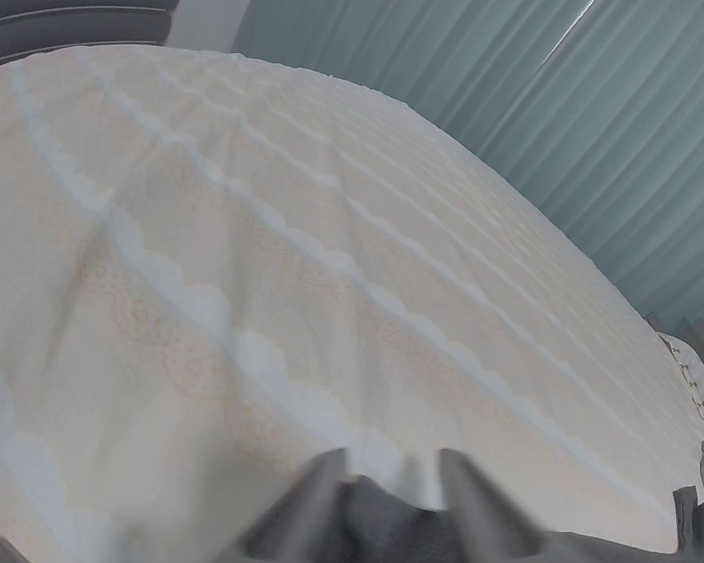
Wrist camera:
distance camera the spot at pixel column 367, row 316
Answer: About 5.6 inches.
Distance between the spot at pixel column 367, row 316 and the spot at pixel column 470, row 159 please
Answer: About 33.1 inches.
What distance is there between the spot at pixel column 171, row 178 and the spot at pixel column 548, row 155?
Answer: About 56.2 inches.
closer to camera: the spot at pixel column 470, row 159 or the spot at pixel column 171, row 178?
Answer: The spot at pixel column 171, row 178.
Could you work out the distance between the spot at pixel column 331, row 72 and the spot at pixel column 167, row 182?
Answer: About 63.5 inches.
